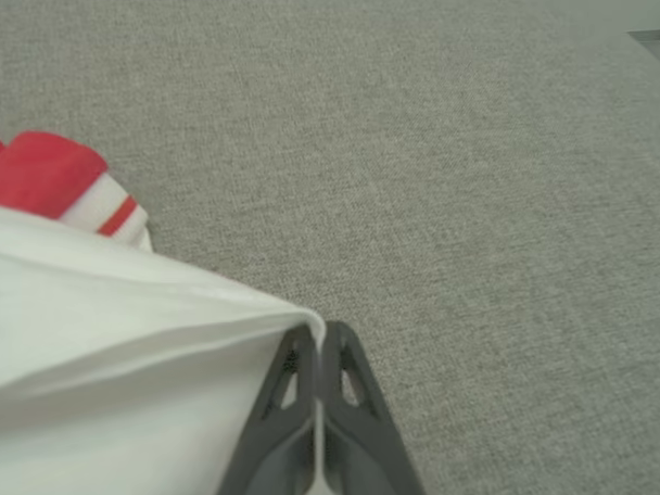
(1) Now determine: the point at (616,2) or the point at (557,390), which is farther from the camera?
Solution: The point at (616,2)
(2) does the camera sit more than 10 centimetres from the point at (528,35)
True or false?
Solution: True
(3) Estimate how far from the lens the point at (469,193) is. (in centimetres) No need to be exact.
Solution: 17 centimetres
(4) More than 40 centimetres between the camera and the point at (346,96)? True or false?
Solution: False
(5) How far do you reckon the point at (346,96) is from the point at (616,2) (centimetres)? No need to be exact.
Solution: 77 centimetres
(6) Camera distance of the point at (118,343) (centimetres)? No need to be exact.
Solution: 8 centimetres
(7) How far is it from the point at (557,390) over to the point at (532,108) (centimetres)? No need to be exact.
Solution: 11 centimetres
